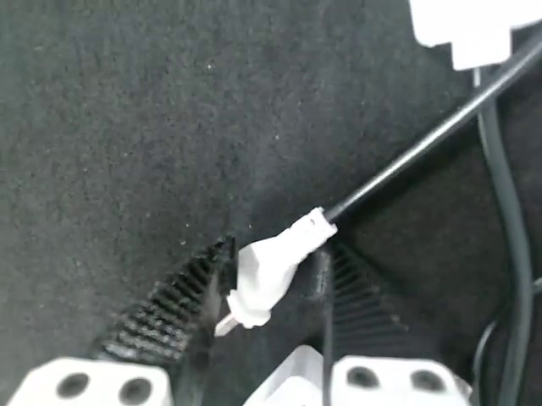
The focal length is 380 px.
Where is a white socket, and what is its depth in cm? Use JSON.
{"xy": [461, 24], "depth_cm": 8.7}
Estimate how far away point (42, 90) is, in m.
0.135
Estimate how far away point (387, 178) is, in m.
0.106
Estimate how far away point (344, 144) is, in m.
0.109
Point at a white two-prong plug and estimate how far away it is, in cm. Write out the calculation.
Location: (267, 275)
Endpoints: (240, 250), (288, 286)
Apparent size = √((288 − 240)² + (286 − 250)²) = 60 px
Real size ≈ 1.9 cm
Distance from the camera = focal length × real size / apparent size = 380 × 1.9 / 60 = 12.0 cm
